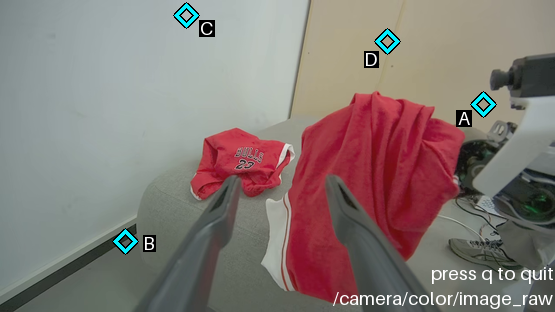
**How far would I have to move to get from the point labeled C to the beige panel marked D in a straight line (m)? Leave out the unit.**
1.255

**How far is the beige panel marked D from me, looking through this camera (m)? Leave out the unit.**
1.340

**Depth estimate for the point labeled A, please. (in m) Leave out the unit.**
1.250

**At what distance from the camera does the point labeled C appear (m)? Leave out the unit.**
0.646

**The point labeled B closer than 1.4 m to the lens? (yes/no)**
yes

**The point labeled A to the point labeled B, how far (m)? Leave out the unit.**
1.972

